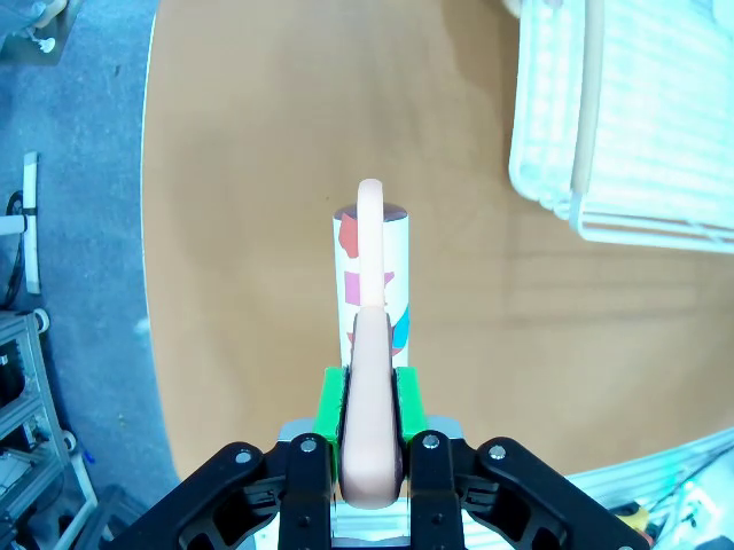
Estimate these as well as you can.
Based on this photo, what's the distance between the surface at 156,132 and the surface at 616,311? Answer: 54.1 cm
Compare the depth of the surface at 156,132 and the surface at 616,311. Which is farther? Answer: The surface at 616,311
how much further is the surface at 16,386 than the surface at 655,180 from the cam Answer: 59.2 cm
